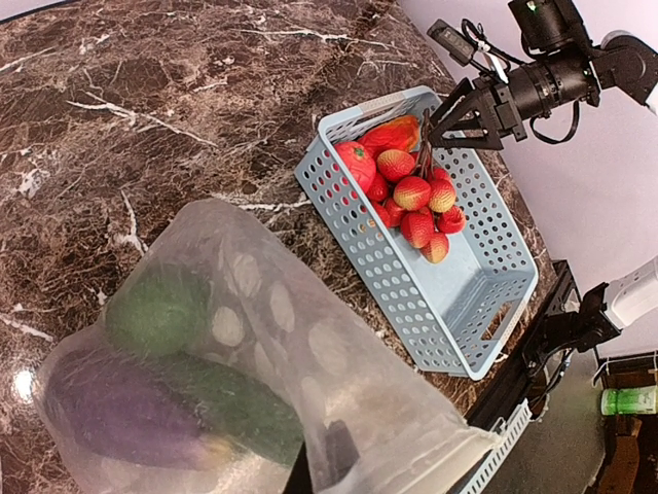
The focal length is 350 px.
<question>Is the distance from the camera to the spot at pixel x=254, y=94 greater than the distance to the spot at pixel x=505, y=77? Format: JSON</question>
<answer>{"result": true}</answer>
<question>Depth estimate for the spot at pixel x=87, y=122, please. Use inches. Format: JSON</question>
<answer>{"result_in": 11.0}</answer>
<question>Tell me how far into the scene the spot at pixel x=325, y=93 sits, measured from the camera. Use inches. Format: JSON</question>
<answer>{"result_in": 17.0}</answer>
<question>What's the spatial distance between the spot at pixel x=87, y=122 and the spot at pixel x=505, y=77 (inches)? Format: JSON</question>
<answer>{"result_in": 16.7}</answer>
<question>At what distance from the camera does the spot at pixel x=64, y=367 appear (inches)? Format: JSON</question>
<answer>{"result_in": 8.4}</answer>
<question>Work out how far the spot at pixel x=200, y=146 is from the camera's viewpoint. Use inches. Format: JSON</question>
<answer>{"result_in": 13.1}</answer>
